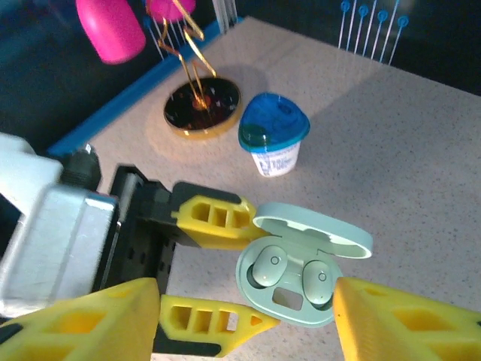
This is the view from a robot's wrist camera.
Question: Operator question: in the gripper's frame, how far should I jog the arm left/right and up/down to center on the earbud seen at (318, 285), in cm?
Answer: right by 4 centimeters and down by 4 centimeters

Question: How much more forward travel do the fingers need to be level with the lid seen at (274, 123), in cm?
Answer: about 33 centimeters

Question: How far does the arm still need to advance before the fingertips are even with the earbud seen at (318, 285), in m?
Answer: about 0.04 meters

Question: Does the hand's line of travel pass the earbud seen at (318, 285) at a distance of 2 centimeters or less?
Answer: no

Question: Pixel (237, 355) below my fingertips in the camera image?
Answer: yes

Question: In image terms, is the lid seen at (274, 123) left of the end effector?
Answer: no

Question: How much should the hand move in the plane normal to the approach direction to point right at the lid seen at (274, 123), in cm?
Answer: right by 4 centimeters and down by 3 centimeters

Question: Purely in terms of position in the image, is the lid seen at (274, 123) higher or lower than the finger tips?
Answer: higher

